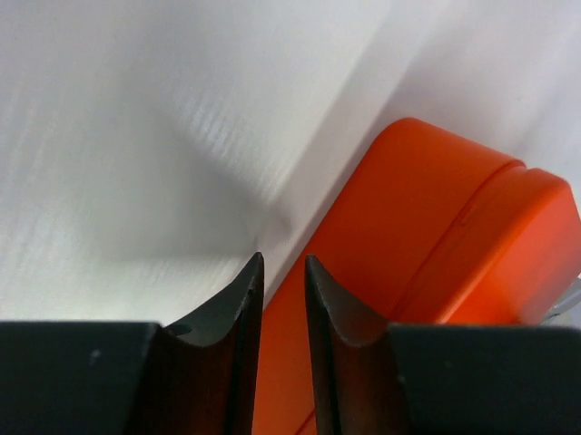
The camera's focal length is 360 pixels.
> Roughly how far is the surface at <270, 176> from the surface at <121, 178> in the actual scene? Give it in inches. Reply in plain English.
They're about 2.1 inches apart.
> Roughly how far is the surface at <374, 273> from the surface at <394, 37> in the actual scene? Give it in inches. Reply in plain English.
They're about 3.6 inches apart.
> Roughly how far is the surface at <273, 188> from the surface at <398, 67> in the actual scene? Give it in inches. Reply in plain English.
They're about 2.8 inches apart.
> Distance of the surface at <270, 176> from the lens? Give it in inches. Reply in plain English.
Estimated at 5.4 inches.
> Compute the depth of the surface at <394, 37> in camera coordinates. Give it in inches. Reply in plain English.
5.3 inches, roughly.
> Which is closer to the camera if you compare the surface at <121, 178> and the surface at <273, 188>? Reply in plain English.
The surface at <121, 178> is nearer.
> The surface at <398, 67> is how far from the camera? Give it in inches. Reply in plain English.
5.7 inches or so.
> Would the surface at <374, 273> be farther from the viewpoint than the surface at <50, 88>? Write 1 for yes and 0 for no.
1
